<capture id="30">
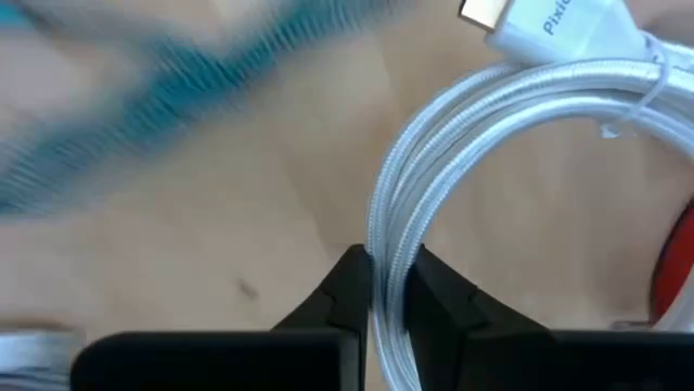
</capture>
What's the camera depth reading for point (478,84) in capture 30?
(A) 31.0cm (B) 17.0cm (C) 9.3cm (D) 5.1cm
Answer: C
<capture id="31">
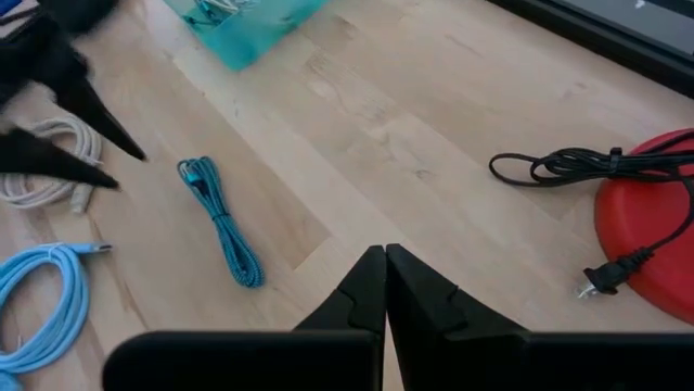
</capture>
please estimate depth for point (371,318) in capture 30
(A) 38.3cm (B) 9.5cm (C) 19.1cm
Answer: B
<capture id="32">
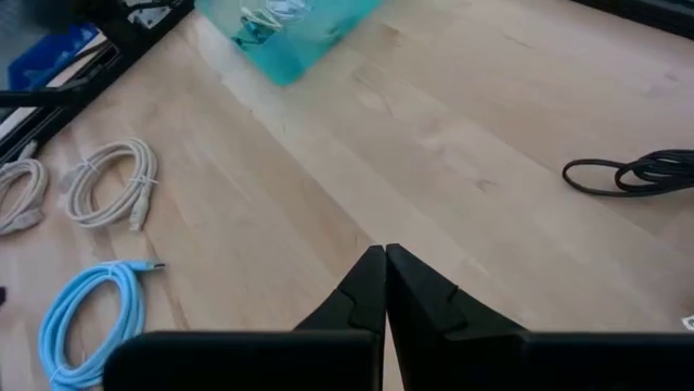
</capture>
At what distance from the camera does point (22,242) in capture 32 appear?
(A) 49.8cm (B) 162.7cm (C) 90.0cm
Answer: A
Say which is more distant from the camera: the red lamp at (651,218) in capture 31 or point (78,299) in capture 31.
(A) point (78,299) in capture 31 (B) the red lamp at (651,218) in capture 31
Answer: A
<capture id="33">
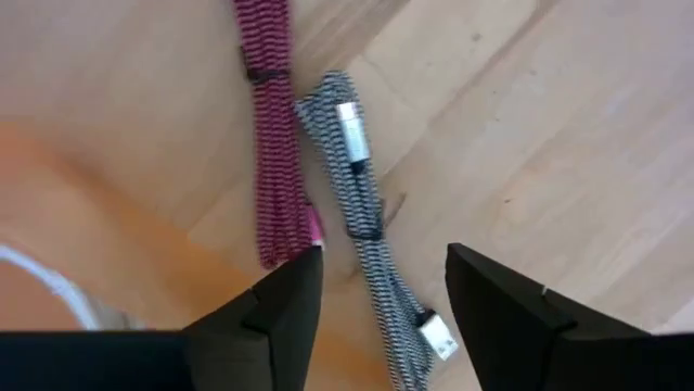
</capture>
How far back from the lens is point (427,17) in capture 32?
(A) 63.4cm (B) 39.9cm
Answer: B
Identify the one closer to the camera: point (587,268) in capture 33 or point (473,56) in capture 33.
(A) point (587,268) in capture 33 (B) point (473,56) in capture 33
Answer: B
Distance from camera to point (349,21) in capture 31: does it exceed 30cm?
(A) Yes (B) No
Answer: A
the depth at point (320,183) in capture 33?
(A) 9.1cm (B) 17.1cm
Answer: B
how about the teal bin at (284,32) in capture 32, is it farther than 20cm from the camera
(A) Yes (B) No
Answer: A
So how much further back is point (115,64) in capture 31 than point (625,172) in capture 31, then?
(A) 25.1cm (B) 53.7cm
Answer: A
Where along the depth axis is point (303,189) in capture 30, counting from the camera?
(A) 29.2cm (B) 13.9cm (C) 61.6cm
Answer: B
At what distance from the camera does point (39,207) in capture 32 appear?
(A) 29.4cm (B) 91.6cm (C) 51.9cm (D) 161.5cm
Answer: C
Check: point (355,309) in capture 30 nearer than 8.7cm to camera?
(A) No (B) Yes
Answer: B
